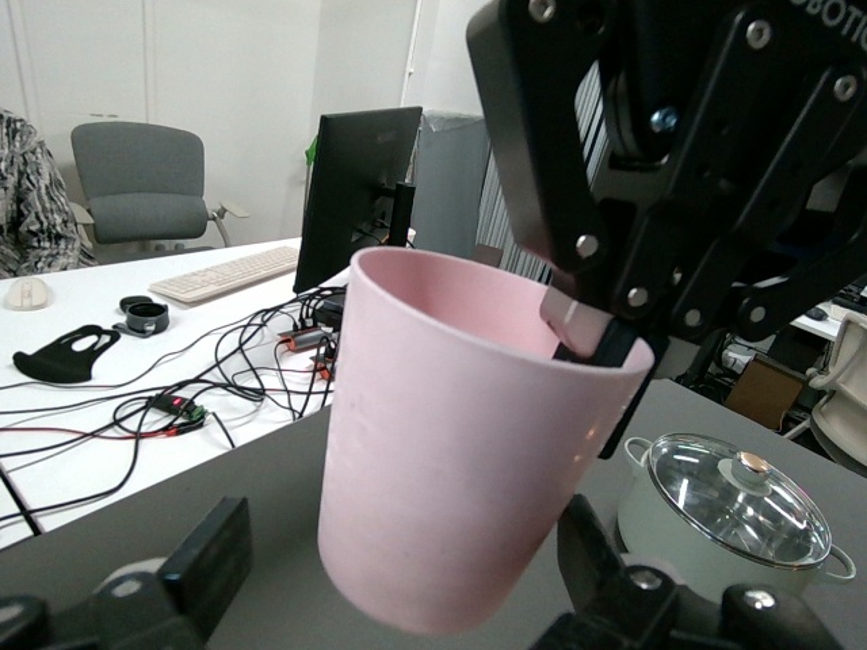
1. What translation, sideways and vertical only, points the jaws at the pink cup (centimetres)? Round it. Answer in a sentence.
Shift it 2 centimetres right and 5 centimetres up.
